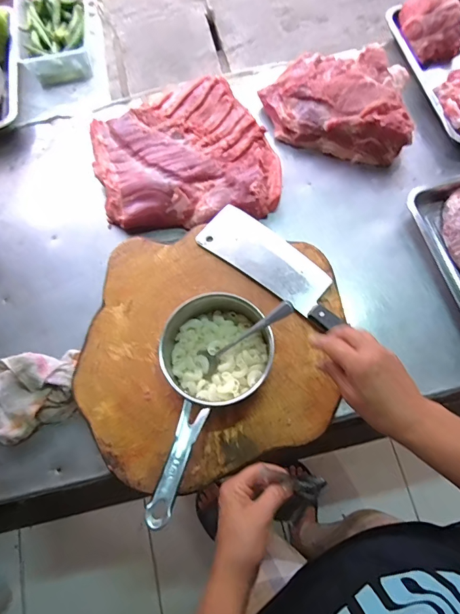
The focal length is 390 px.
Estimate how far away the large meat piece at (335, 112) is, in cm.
79.0
